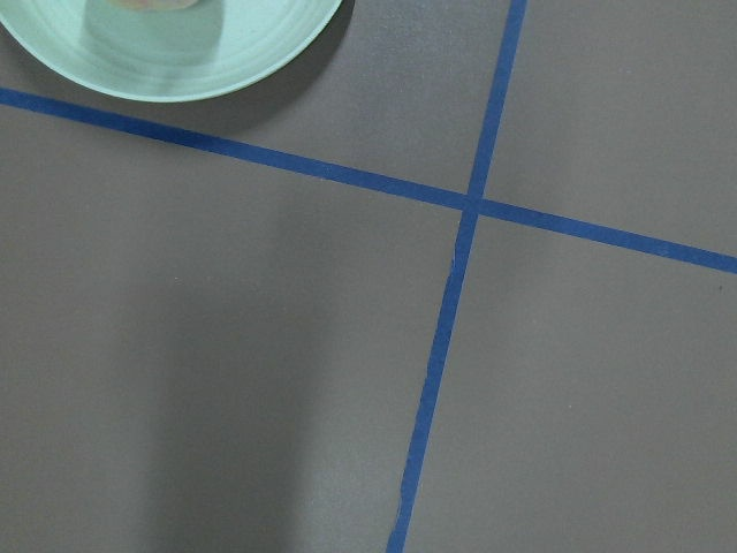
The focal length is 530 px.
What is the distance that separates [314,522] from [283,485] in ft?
0.097

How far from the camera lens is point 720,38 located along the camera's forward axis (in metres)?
0.336

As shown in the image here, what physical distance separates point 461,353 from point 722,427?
0.566 feet

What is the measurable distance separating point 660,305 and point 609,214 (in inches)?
2.57

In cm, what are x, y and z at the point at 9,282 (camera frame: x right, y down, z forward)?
(-21.7, 0.5, 32.0)

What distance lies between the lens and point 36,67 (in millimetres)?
322

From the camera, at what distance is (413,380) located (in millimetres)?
327

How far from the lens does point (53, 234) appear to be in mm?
321

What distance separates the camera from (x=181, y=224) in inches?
12.74

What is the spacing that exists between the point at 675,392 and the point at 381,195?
22.1 centimetres

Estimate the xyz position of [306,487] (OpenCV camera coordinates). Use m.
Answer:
(-0.038, 0.130, 0.324)

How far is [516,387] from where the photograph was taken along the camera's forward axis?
329 millimetres

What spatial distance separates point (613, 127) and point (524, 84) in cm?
6.2

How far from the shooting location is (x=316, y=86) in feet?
1.075

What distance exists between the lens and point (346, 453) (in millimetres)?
325

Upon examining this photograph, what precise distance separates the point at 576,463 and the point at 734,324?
0.133 metres

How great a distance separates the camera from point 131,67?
1.012 feet

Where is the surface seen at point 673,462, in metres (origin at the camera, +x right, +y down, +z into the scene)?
(0.191, 0.118, 0.332)
